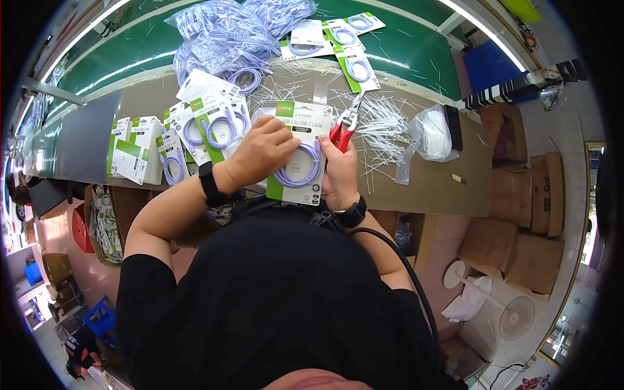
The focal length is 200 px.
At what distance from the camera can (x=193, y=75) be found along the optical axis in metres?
0.413

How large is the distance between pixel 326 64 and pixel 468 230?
69.21 inches

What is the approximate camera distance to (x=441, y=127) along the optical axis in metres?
0.523

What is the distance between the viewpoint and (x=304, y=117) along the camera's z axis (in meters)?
0.328

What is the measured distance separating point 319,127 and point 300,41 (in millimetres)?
375

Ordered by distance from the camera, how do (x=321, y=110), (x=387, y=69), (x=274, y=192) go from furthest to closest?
(x=387, y=69), (x=274, y=192), (x=321, y=110)

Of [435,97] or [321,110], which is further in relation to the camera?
[435,97]

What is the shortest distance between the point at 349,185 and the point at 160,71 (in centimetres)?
74.2

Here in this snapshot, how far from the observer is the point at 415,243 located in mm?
1064

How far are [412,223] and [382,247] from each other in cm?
93.5

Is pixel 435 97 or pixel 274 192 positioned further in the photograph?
pixel 435 97

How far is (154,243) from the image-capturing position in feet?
0.781

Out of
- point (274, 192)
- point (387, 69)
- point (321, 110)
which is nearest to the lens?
point (321, 110)

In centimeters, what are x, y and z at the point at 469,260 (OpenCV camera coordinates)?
(149.6, 57.1, 131.1)

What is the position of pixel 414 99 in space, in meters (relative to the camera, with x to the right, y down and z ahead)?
(0.365, -0.336, 0.541)

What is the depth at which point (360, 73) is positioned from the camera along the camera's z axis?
0.507 metres

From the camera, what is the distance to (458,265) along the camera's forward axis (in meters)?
1.373

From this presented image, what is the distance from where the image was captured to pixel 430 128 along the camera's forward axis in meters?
0.477

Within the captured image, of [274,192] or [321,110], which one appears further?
[274,192]

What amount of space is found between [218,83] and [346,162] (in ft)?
1.324

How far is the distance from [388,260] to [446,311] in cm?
205.1

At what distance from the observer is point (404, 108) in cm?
54.1

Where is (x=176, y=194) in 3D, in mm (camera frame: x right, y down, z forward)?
(-201, -6, 259)
